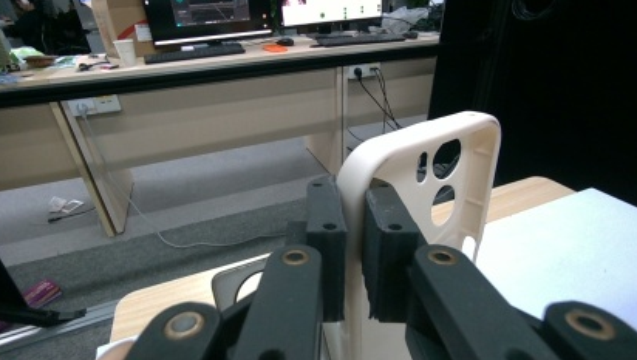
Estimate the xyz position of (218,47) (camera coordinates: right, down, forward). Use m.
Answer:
(-0.500, -0.668, 1.686)

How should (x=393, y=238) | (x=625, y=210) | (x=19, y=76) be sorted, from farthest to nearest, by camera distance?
(x=19, y=76) → (x=625, y=210) → (x=393, y=238)

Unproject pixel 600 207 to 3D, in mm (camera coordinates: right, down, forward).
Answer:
(470, 46, 551)

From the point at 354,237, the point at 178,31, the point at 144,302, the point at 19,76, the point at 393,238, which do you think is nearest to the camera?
the point at 393,238

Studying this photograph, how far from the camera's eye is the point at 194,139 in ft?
5.213

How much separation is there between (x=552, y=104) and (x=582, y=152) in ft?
0.639

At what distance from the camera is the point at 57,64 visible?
150.3 centimetres

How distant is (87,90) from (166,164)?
1.445m

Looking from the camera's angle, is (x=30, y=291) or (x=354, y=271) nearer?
(x=354, y=271)

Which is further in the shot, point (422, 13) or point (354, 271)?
point (422, 13)

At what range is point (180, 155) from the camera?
63.04 inches

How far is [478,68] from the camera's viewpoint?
138.3 cm

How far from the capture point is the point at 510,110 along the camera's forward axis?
4.442 feet

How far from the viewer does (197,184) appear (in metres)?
2.066

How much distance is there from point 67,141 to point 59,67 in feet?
1.087

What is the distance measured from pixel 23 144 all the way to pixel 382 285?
1755 mm

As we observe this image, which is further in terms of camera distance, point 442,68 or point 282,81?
point 282,81

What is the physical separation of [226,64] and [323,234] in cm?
110.4

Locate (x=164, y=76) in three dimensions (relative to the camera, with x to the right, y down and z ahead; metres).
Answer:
(-0.457, -0.308, 0.997)

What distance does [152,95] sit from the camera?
4.695 ft

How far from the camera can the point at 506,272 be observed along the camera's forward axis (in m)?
0.441

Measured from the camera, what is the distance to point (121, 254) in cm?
154.1

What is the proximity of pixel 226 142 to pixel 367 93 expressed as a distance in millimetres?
760
